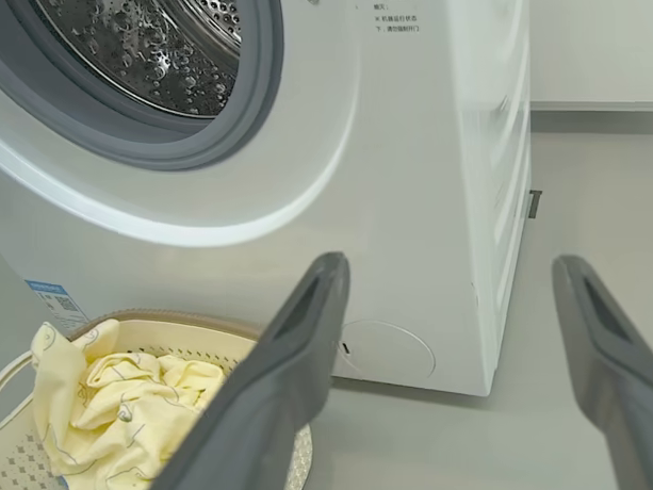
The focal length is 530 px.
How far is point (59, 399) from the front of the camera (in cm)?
50.8

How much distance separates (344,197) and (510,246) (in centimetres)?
29.2

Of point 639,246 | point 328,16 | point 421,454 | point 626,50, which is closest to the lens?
point 328,16

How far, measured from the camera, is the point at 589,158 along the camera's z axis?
827 millimetres

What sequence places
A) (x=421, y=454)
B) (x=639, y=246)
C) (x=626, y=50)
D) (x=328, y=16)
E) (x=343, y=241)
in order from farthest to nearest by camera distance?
(x=626, y=50)
(x=639, y=246)
(x=421, y=454)
(x=343, y=241)
(x=328, y=16)

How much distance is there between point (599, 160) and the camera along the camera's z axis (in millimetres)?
816

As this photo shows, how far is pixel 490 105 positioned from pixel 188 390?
1.261 ft

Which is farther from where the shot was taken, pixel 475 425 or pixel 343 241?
pixel 475 425

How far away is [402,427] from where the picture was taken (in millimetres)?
535

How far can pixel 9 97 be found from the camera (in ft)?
1.595

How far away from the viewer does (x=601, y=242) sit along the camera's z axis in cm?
66.4

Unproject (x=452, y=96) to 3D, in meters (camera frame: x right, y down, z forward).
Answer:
(0.077, -0.092, 0.313)

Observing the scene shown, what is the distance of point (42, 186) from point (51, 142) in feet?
0.159

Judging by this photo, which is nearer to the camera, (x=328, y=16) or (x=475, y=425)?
(x=328, y=16)

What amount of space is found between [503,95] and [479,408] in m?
0.313

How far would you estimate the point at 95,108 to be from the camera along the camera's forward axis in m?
0.506

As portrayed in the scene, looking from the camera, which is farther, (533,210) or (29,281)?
(533,210)

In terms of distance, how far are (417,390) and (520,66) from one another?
379mm

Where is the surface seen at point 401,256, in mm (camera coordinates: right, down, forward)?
(59, 9, 416)

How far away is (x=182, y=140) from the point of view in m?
0.449

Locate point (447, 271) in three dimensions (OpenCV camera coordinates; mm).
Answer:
(96, 21, 409)

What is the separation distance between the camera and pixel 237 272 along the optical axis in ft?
1.661

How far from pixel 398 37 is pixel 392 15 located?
0.52 inches
